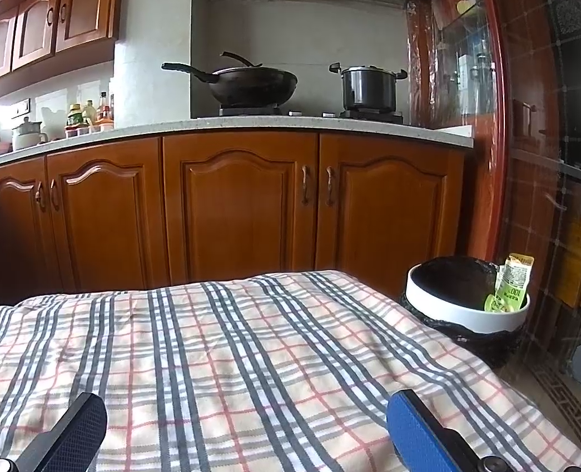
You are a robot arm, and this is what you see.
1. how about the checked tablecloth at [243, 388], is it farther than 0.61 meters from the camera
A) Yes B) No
B
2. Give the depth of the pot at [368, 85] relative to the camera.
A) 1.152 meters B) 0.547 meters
A
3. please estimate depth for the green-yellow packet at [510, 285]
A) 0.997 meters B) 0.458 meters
B
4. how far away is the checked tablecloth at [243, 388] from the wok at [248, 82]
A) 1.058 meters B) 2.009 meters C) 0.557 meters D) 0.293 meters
A
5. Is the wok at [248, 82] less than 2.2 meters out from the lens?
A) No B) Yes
B
